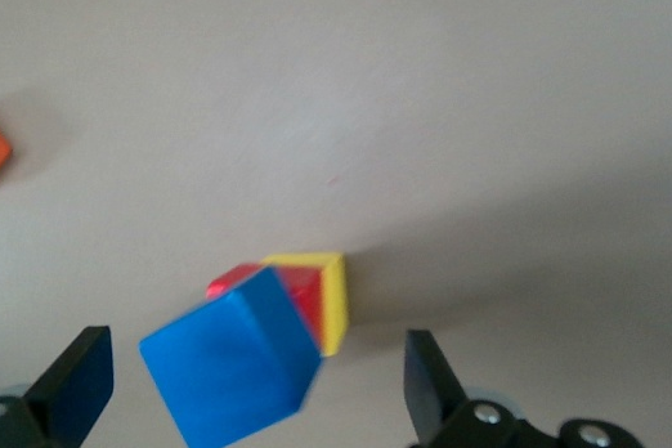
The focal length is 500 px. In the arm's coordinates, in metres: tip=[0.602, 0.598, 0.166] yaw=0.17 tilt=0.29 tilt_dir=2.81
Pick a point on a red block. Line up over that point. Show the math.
Red block: at (303, 281)
Where the gripper would land: (271, 334)
Gap right in the image ≈ -0.007 m (as if seen from straight overhead; perspective puts the point's pixel right of the landing spot)
Gap up in the image ≈ 0.001 m
Image right, in the arm's axes = (cos(yaw), sin(yaw)) = (cos(0.17), sin(0.17)) = (0.986, 0.169)
Image up, in the arm's axes = (-sin(yaw), cos(yaw)) = (-0.169, 0.986)
Move = gap right · image right + gap up · image up = -0.007 · (0.986, 0.169) + 0.001 · (-0.169, 0.986) = (-0.007, 0.000) m
Goal = tip + move = (0.602, 0.598) + (-0.007, 0.000) = (0.595, 0.598) m
Distance to move = √((-0.007)² + 0.000²) = 0.007 m
Lined up before moving (within 0.02 m)? 0.007 < 0.02, so yes
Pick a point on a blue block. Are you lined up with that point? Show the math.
Blue block: at (234, 364)
Where the gripper would land: (271, 334)
Gap right in the image ≈ -0.011 m
Gap up in the image ≈ -0.009 m
Image right, in the arm's axes = (cos(yaw), sin(yaw)) = (cos(0.17), sin(0.17)) = (0.986, 0.169)
Image up, in the arm's axes = (-sin(yaw), cos(yaw)) = (-0.169, 0.986)
Move = gap right · image right + gap up · image up = -0.011 · (0.986, 0.169) + (-0.009) · (-0.169, 0.986) = (-0.009, -0.011) m
Goal = tip + move = (0.602, 0.598) + (-0.009, -0.011) = (0.593, 0.587) m
Distance to move = √((-0.009)² + (-0.011)²) = 0.014 m
Lined up (within 0.02 m)? 0.014 < 0.02, so yes
